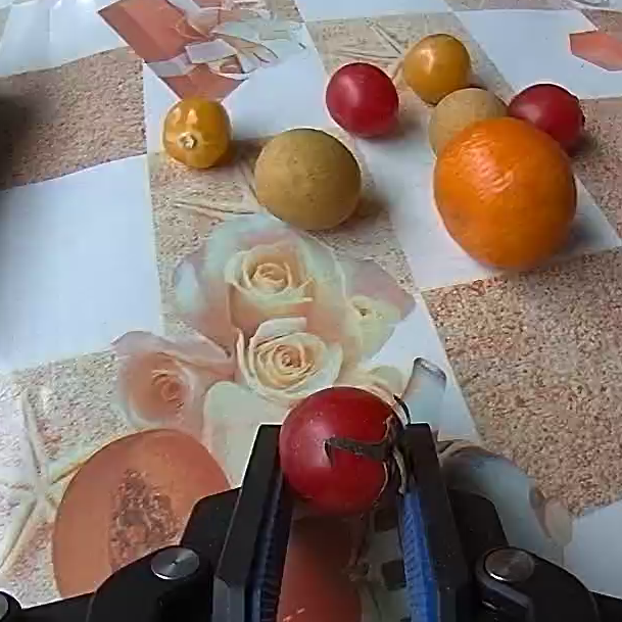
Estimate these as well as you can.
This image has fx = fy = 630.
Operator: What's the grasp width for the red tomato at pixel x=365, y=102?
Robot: 21 mm wide.
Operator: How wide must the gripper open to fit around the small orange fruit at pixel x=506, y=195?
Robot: Around 34 mm across.
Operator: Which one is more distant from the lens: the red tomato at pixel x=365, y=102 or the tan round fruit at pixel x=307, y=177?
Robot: The red tomato, it's more distant.
